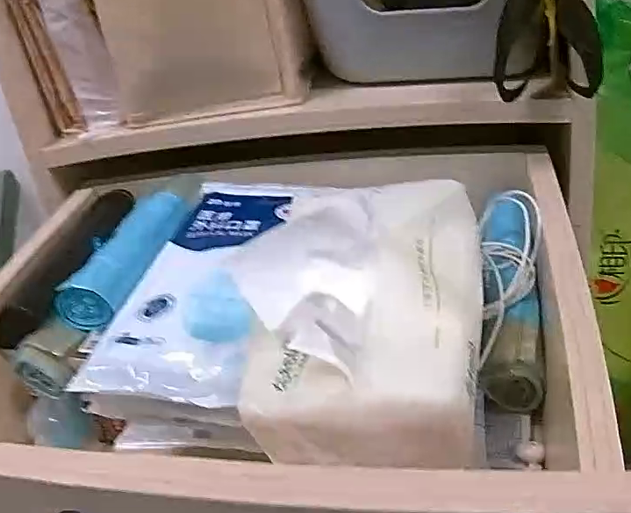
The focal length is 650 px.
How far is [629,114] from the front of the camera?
464mm

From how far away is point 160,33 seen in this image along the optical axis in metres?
0.421

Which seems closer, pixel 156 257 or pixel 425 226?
pixel 425 226

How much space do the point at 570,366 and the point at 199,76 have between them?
1.025 feet

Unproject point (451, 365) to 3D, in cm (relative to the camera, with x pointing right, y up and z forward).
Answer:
(5.5, -4.3, 25.6)

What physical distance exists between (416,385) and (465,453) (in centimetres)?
4.2

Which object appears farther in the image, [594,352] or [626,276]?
[626,276]

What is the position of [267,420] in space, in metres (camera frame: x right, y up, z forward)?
(-0.020, -0.068, 0.267)

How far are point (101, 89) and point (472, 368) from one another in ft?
1.140

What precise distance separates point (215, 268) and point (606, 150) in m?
0.324

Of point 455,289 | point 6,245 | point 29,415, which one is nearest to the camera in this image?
point 455,289

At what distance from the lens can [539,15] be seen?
0.373 meters

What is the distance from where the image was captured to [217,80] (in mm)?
438

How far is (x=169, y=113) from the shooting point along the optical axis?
45.5cm

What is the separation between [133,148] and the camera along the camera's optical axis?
46.4 cm

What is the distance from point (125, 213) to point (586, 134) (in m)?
0.323

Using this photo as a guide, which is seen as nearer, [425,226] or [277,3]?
[425,226]

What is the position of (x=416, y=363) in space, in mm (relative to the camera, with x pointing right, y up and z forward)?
(40, -42, 256)

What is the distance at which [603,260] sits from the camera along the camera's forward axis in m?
0.542

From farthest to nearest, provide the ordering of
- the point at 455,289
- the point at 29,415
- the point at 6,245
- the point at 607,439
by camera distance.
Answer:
the point at 6,245
the point at 29,415
the point at 455,289
the point at 607,439

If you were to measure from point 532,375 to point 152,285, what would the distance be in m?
0.219

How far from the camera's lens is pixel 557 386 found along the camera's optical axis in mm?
275

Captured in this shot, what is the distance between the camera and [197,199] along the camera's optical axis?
471 millimetres
